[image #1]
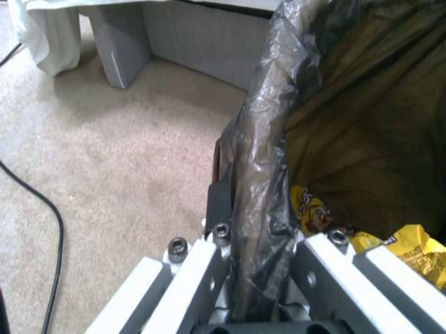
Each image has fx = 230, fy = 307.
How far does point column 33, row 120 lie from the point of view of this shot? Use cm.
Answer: 53.4 cm
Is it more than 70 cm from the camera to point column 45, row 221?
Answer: No
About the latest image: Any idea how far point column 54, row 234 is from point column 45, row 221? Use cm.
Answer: 2.8 cm
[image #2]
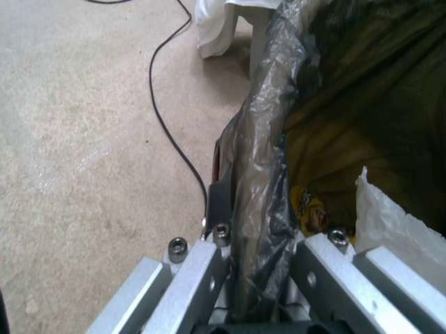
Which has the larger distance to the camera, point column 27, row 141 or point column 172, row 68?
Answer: Point column 172, row 68
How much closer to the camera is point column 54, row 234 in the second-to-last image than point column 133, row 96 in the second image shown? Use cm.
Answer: 17.5 cm
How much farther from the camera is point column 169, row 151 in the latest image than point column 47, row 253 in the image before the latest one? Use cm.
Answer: 11.0 cm
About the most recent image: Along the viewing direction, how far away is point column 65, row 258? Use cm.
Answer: 37.6 cm
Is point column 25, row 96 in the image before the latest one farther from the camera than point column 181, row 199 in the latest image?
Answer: Yes
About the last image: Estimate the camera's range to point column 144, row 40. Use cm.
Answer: 71.7 cm
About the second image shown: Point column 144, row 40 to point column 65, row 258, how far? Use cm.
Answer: 54.1 cm
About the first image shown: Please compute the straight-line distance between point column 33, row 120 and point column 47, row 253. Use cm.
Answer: 28.0 cm
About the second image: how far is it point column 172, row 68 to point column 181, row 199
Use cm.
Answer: 35.2 cm
